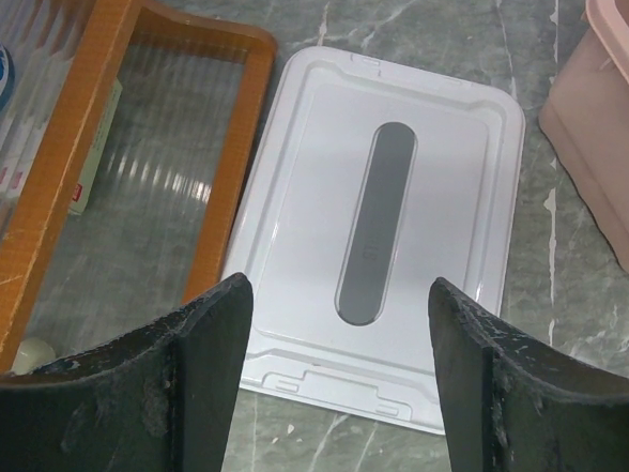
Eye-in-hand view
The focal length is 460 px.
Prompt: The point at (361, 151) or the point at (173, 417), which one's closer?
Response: the point at (173, 417)

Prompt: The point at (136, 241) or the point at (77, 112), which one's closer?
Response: the point at (77, 112)

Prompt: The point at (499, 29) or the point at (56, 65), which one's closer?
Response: the point at (56, 65)

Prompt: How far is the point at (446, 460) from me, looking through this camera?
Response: 33.0 cm

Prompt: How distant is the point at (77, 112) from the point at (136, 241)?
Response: 15.8 cm

